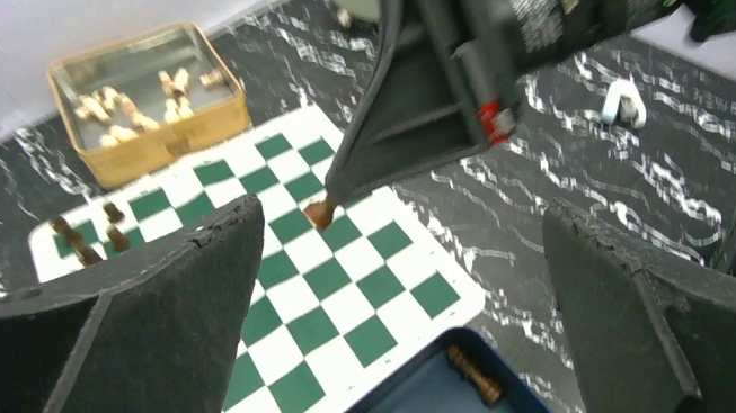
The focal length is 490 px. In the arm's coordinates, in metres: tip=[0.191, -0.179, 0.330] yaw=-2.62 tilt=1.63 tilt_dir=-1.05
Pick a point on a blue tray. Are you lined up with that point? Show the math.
Blue tray: at (426, 387)
Going straight down, the gripper lands: below the image
Error right in the image ≈ 0.035 m
Error up in the image ≈ 0.042 m
Image right, in the arm's axes = (cos(yaw), sin(yaw)) = (cos(-2.62), sin(-2.62)) = (-0.867, -0.498)
Image up, in the arm's axes = (-sin(yaw), cos(yaw)) = (0.498, -0.867)
Move = error right × image right + error up × image up = 0.035 × (-0.867, -0.498) + 0.042 × (0.498, -0.867) = (-0.009, -0.054) m
New position = tip + move = (0.191, -0.179) + (-0.009, -0.054) = (0.182, -0.233) m
Length of the move = √((-0.009)² + (-0.054)²) = 0.055 m
Lined up (within 0.02 m)? 0.055 ≥ 0.02, so no
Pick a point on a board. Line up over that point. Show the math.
Board: at (363, 289)
Going straight down, the gripper lands: below the image
Error right in the image ≈ -0.024 m
Error up in the image ≈ 0.130 m
Image right, in the arm's axes = (cos(yaw), sin(yaw)) = (cos(-2.62), sin(-2.62)) = (-0.867, -0.498)
Image up, in the arm's axes = (-sin(yaw), cos(yaw)) = (0.498, -0.867)
Move = error right × image right + error up × image up = -0.024 × (-0.867, -0.498) + 0.130 × (0.498, -0.867) = (0.086, -0.101) m
New position = tip + move = (0.191, -0.179) + (0.086, -0.101) = (0.277, -0.280) m
Length of the move = √(0.086² + (-0.101)²) = 0.133 m
Lined up already (within 0.02 m)? 0.133 ≥ 0.02, so no
